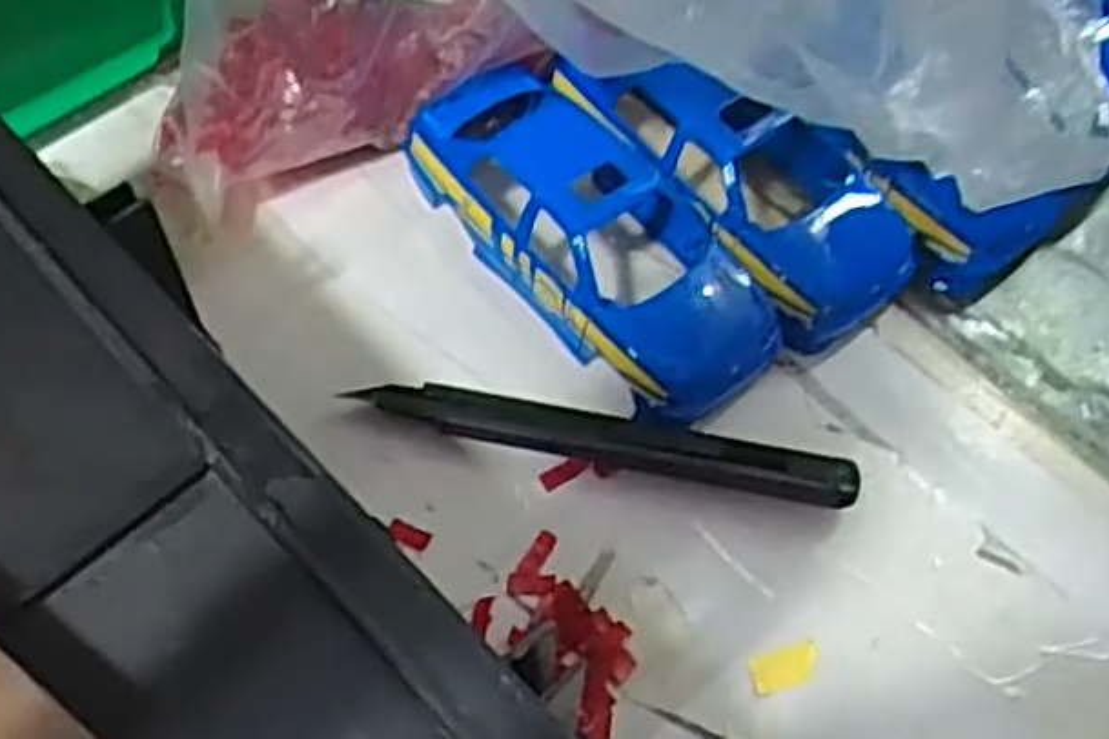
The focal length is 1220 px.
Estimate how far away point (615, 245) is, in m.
0.35
